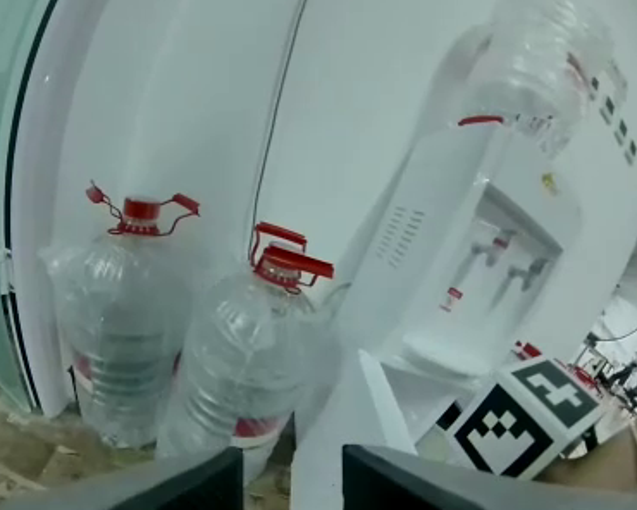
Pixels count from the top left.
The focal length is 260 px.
(1) Depth ordering question: the point at (458, 428) in front of the point at (183, 252) relative to the camera? Reply YES or NO.
Solution: YES
(2) Give me the depth of the point at (336, 138). Give it in mm. Leave out the unit.
Solution: 603
(3) For this photo, is the point at (395, 105) or the point at (231, 357) closer to the camera?
Solution: point at (231, 357)
(4) I want to know how far the point at (76, 188) is from the point at (395, 105). Give it in mm. Leave out the unit.
Solution: 693
(5) Say the depth of the point at (76, 188). Give it in mm. Leave out the unit.
Solution: 382
